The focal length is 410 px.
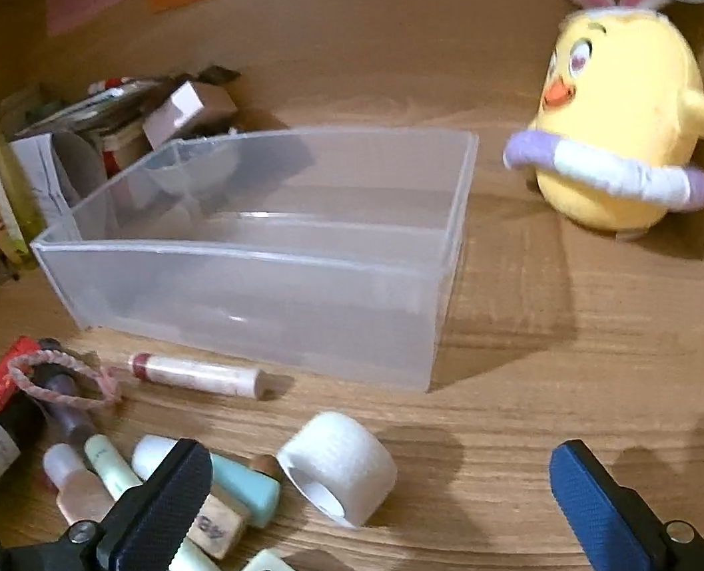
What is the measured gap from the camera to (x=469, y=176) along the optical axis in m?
0.194

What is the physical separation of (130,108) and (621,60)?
0.411m

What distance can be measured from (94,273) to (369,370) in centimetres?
16.6

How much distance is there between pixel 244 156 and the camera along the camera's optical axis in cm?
31.0

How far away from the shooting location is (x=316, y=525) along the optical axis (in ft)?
0.449

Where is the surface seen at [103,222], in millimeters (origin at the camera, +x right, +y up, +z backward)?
(-183, 51, -262)

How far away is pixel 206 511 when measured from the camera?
0.126m

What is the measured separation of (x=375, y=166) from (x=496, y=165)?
169 mm

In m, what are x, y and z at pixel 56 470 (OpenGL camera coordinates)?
(-0.142, -0.081, -0.142)

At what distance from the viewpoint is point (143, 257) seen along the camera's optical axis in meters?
0.179

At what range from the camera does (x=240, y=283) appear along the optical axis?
0.171 m

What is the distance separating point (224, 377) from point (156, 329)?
69 millimetres

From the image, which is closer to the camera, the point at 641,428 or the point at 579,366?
the point at 641,428

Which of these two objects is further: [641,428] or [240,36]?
[240,36]

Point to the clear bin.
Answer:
[266,282]

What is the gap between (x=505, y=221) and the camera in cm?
29.8

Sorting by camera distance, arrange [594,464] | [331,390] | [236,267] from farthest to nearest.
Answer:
1. [331,390]
2. [236,267]
3. [594,464]

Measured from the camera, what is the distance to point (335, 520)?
0.443ft
